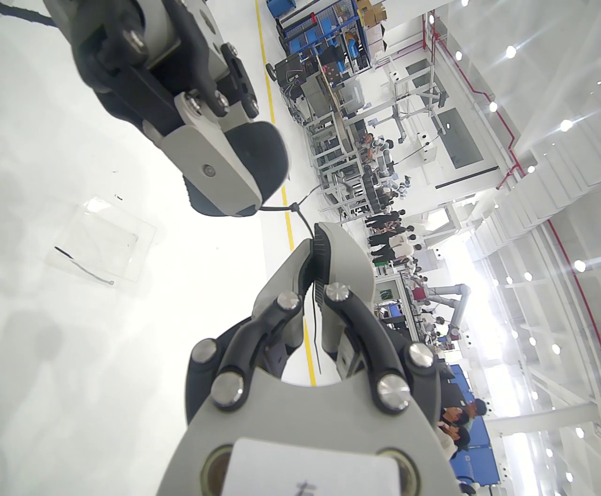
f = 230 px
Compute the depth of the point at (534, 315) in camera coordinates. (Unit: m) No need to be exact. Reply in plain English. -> Close to 5.3 m.
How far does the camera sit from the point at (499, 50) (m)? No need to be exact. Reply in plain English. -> 4.1 m or so.
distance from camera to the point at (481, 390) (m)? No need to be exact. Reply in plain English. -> It's roughly 5.5 m from the lens.
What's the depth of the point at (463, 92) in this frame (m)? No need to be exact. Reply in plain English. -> About 5.8 m.
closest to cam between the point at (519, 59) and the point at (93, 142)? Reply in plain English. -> The point at (93, 142) is closer.
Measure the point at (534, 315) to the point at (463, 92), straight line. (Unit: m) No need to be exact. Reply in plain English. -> Close to 6.0 m.
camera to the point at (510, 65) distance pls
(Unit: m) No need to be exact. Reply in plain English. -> That's 4.1 m.
